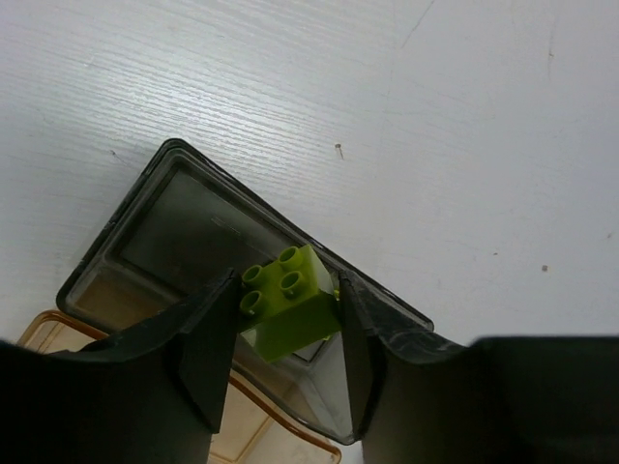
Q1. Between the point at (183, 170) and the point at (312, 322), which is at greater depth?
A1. Farther: the point at (183, 170)

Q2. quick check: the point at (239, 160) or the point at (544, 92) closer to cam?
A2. Closer: the point at (239, 160)

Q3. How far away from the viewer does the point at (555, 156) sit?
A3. That's 11.3 inches.

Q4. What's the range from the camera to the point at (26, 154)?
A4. Approximately 7.3 inches.

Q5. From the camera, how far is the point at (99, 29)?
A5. The depth is 7.2 inches.

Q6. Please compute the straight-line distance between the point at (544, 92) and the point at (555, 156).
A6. Approximately 1.9 inches.

